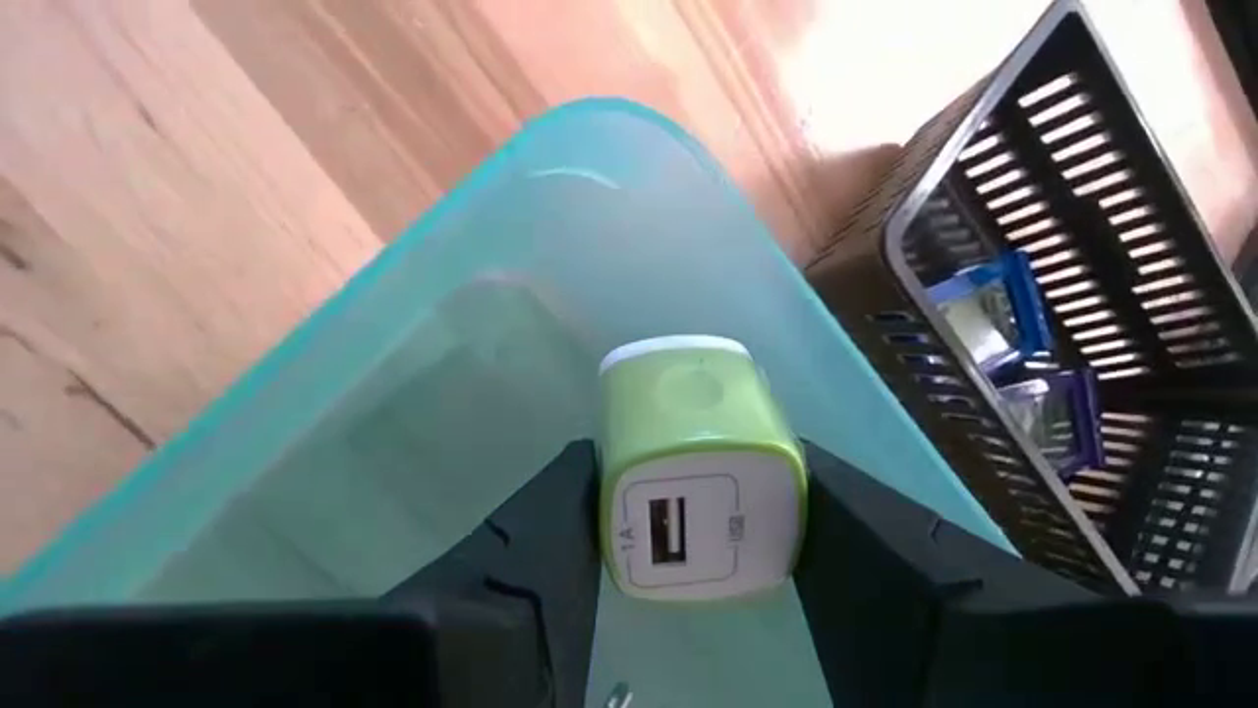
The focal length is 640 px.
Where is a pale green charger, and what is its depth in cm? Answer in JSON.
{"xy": [698, 463], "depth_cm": 8.3}
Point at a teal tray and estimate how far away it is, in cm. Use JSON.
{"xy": [396, 374], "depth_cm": 13.5}
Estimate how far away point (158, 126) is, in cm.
12.1
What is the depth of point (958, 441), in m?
0.159
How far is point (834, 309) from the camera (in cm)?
16.3
